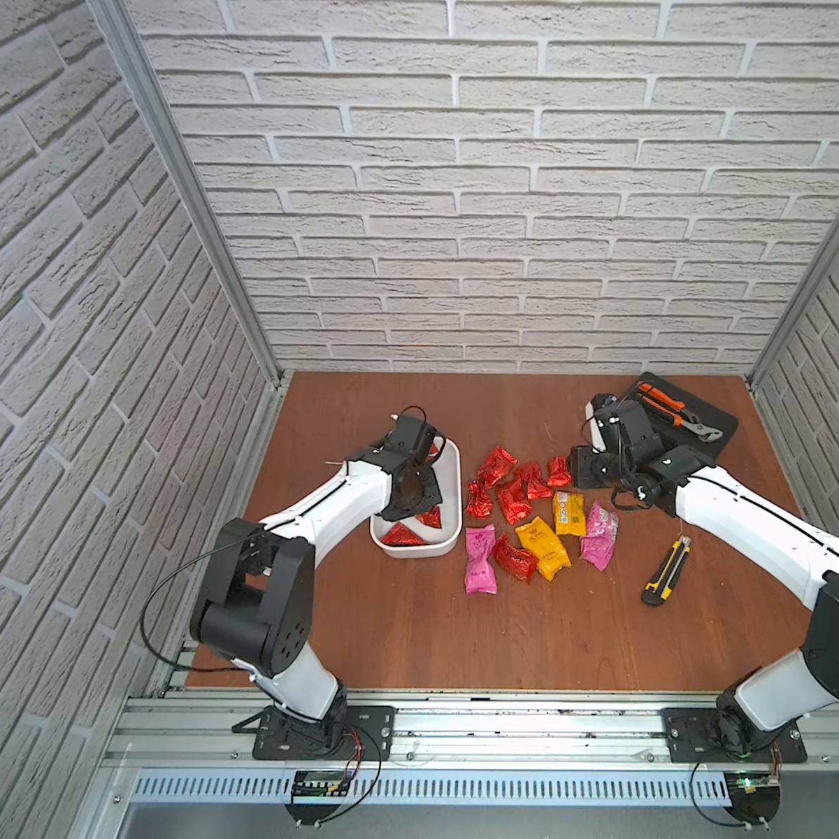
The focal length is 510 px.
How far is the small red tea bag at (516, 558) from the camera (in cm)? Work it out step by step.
Edges: (497, 539), (534, 576)
Physical size ≈ 9.2 cm
Size in pixels = sqrt((534 - 497)^2 + (576 - 539)^2) = 52 px
Depth = focal length * physical size / size in pixels = 510 * 9.2 / 52 = 90.2 cm
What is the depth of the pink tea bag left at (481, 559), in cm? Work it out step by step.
Edges: (481, 526), (481, 592)
Physical size ≈ 11.5 cm
Size in pixels = 592 - 526 = 66 px
Depth = focal length * physical size / size in pixels = 510 * 11.5 / 66 = 88.9 cm
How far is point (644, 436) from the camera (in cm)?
66.7
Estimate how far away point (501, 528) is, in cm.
97.6
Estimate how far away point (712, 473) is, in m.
0.593
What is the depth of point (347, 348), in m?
1.210
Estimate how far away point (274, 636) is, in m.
0.454
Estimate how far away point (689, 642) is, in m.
0.848
